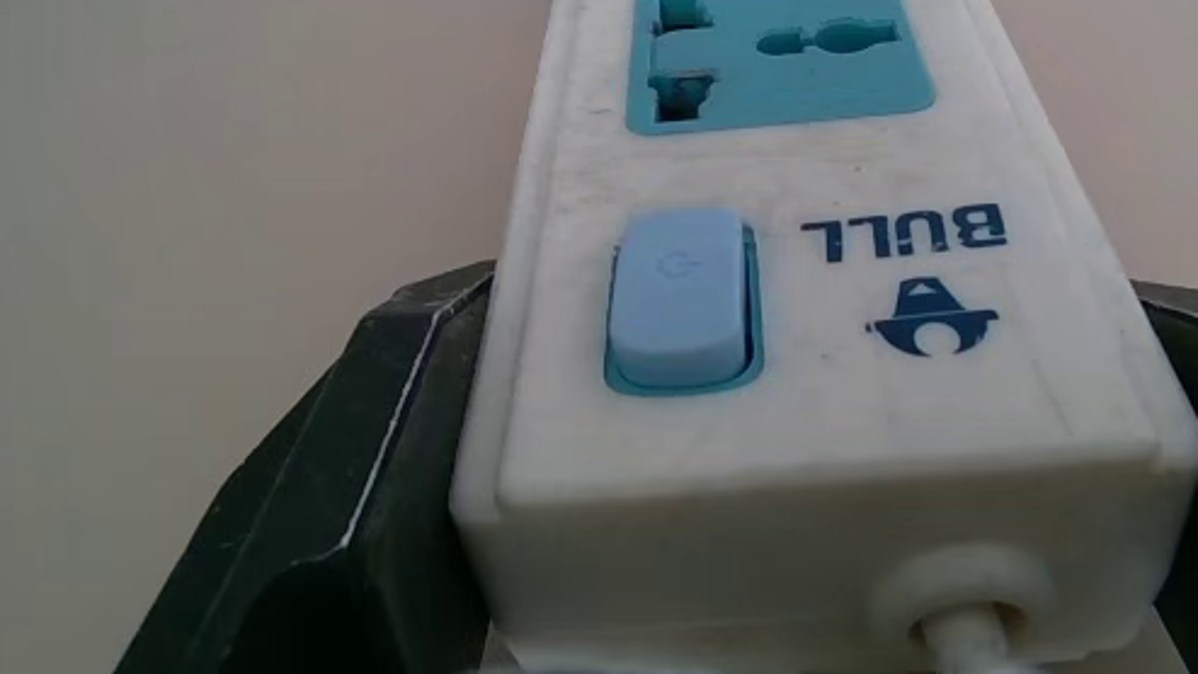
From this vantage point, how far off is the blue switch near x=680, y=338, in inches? 2.8 inches.
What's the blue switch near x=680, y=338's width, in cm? 1.0 centimeters.
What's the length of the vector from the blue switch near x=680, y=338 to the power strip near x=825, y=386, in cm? 1.1 centimeters.
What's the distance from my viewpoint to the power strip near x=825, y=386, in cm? 7.0 centimeters.
